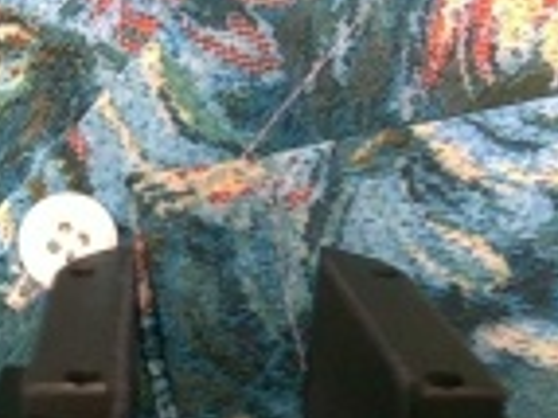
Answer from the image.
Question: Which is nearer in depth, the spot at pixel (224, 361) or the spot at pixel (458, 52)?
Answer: spot at pixel (224, 361)

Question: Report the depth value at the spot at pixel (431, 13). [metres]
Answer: 0.128

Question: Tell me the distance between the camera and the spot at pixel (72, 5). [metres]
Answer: 0.119

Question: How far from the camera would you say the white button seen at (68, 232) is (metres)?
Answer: 0.110

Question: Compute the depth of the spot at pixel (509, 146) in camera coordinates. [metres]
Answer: 0.126

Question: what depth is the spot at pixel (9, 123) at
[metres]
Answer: 0.113

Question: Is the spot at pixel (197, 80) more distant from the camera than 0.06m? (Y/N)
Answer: Y

